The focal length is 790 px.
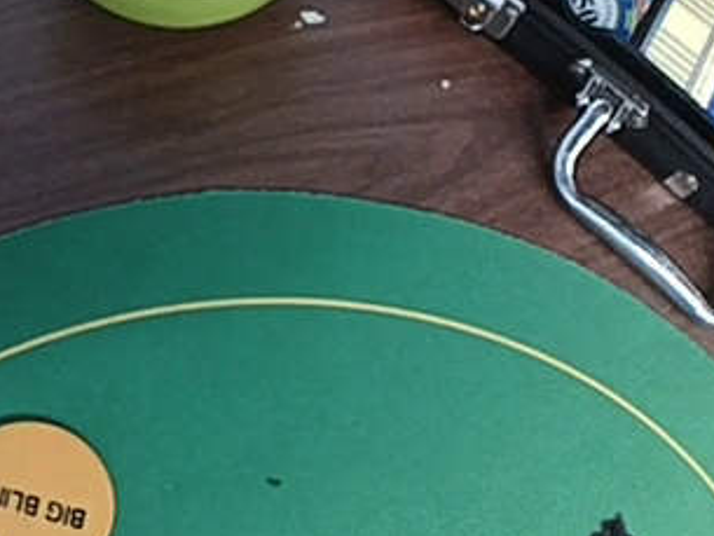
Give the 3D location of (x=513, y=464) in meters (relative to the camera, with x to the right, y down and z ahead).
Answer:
(0.052, 0.065, 0.253)

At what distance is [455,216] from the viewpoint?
10.70 inches

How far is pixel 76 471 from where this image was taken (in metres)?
0.22

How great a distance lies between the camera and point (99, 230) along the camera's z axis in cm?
23.8

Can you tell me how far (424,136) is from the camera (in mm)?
277

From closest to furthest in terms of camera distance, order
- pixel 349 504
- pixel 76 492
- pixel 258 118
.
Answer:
pixel 76 492
pixel 349 504
pixel 258 118

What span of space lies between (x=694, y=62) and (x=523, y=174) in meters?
0.09

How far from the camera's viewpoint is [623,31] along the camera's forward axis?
0.27 meters

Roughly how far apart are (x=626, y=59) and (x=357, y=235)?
11.5 centimetres

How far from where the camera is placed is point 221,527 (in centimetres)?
22.6

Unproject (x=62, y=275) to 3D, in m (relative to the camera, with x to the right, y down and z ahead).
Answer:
(-0.091, 0.003, 0.232)

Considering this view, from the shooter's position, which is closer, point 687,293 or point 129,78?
point 129,78

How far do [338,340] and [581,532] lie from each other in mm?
107

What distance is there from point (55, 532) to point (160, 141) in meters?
0.13

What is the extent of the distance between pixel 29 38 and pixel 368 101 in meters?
0.12

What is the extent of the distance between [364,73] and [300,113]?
0.03m

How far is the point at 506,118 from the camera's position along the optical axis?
0.942 feet

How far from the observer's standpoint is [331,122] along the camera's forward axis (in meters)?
0.27

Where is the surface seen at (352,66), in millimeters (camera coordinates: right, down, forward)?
(-1, -72, 276)

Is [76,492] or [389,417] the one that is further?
[389,417]

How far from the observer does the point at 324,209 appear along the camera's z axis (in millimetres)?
259

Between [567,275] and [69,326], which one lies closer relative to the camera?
[69,326]

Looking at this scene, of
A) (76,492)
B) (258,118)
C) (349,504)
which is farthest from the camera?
(258,118)
